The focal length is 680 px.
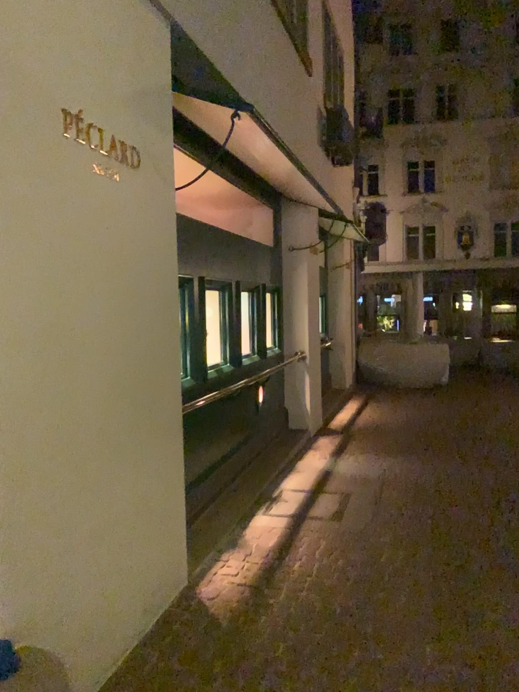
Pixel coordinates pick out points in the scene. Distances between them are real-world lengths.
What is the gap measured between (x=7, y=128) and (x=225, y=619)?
2.44 meters

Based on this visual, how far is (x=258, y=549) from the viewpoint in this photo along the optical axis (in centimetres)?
421

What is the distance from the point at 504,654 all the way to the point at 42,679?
214cm

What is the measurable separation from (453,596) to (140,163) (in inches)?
110

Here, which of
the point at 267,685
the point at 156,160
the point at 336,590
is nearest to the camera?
the point at 267,685

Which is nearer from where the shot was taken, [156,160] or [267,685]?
[267,685]

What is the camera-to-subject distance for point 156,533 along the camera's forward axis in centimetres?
337

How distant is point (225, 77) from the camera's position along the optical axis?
4.32m

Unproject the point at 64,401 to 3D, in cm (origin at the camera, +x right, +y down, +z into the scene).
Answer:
(-72, 20, 248)

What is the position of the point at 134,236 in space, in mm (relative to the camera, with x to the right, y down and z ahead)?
(-582, -511, 3135)

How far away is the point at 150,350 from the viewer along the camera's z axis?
11.0ft

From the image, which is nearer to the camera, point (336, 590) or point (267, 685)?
point (267, 685)

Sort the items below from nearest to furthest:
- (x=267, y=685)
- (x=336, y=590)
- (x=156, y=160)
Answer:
(x=267, y=685)
(x=156, y=160)
(x=336, y=590)

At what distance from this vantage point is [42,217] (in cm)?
233

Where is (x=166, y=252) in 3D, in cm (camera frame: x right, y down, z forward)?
(-49, -49, 351)

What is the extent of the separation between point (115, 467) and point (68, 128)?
1.38m

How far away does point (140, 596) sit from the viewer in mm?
3127

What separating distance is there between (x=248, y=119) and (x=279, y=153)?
57 cm

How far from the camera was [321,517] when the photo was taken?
15.6 ft

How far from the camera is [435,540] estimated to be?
445cm

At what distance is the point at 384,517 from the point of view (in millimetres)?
4786

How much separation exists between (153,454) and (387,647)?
4.62 feet
